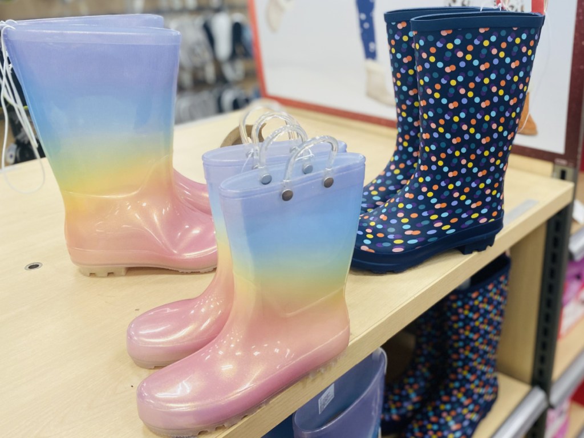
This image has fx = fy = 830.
how far is it the clear plastic handle @ 299,153 to the treaded rubber sole @ 429,250
0.240 m
How far apart are the point at 194,239 and the blue rubber boot @ 455,139 in real space, point to point?
0.271 m
what depth is the treaded rubber sole @ 429,250 at
0.816 m
Depth to the blue rubber boot @ 455,139, please.
0.786 m
